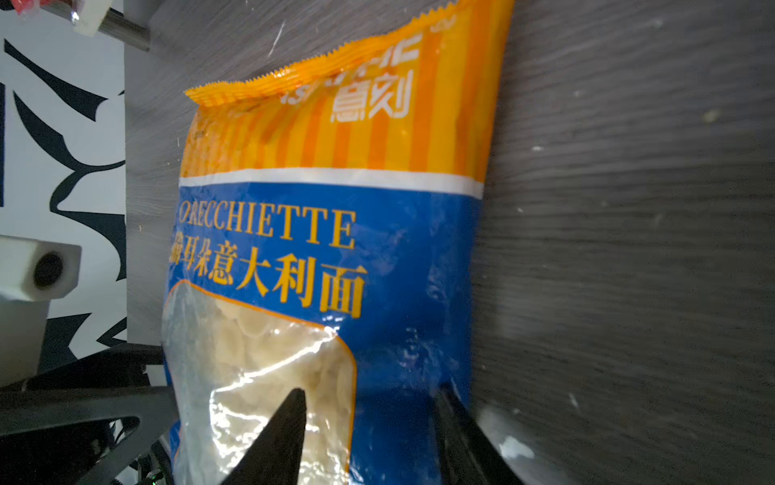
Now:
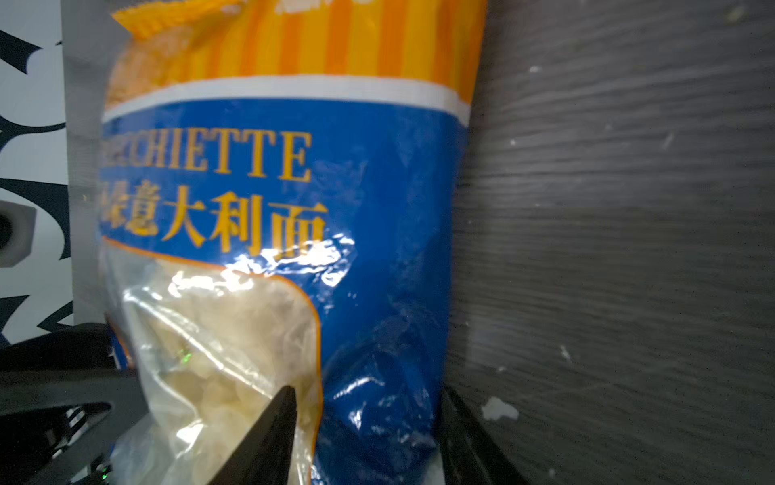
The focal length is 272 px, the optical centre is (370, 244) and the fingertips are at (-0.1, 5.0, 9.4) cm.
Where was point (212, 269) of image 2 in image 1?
[271, 315]
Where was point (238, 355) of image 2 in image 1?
[281, 386]
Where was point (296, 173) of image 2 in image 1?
[343, 242]
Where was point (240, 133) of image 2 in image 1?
[300, 210]
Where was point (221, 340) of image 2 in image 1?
[269, 372]
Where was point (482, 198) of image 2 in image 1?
[494, 256]
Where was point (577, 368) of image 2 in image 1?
[586, 417]
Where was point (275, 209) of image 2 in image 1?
[325, 269]
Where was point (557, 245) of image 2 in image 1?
[563, 303]
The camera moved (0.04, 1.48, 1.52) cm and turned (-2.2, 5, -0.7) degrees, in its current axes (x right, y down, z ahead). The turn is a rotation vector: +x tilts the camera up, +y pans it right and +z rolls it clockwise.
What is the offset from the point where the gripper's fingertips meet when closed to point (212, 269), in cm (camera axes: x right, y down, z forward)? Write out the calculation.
Same point in image 1: (271, 315)
Lens distortion: small, but non-square pixels can throw off triangulation
Depth by eye ~ 8.9 cm
Right of the camera = (x - centre x) * depth / focal length = (212 - 370) * 8.9 / 272 = -5.2 cm
Down from the camera = (y - centre y) * depth / focal length = (269 - 244) * 8.9 / 272 = 0.8 cm
From the fingertips = (right, down, depth) - fingertips = (-5.2, 0.8, 8.9) - (-0.1, 5.0, 9.4) = (-5.1, -4.2, -0.5) cm
Between the fingers? no
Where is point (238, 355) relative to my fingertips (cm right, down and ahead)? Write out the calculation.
Same point in image 1: (281, 386)
Lens distortion: small, but non-square pixels can throw off triangulation
Depth by eye ~ 9.4 cm
Right of the camera ~ -4.6 cm
Down from the camera ~ 3.6 cm
From the fingertips = (right, down, depth) - fingertips = (-4.6, 3.6, 9.4) - (-0.1, 5.0, 9.4) = (-4.5, -1.4, 0.0) cm
Between the fingers? maybe
